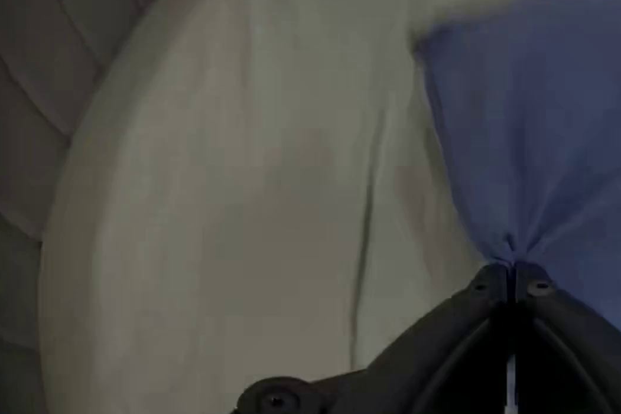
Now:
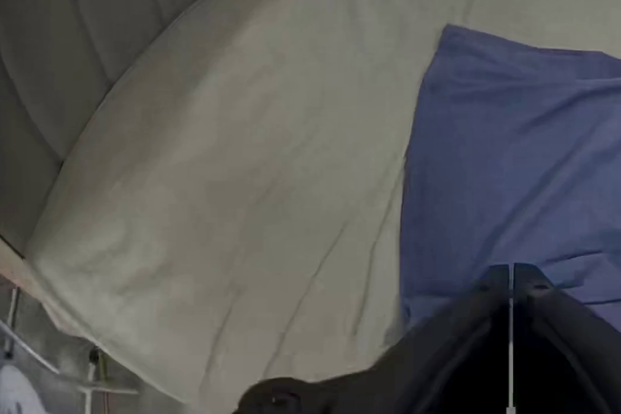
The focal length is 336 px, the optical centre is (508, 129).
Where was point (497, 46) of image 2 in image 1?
[469, 63]
